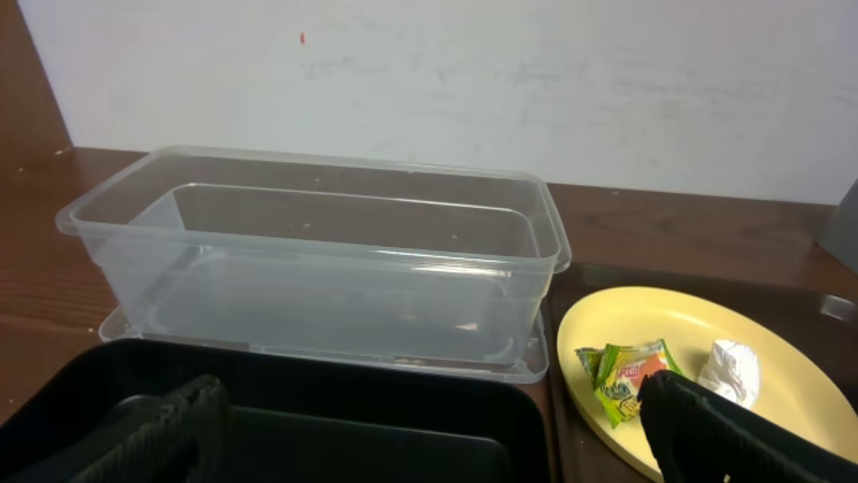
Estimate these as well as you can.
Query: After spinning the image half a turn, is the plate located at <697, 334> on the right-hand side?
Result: no
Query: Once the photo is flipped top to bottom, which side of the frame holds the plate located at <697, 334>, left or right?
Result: right
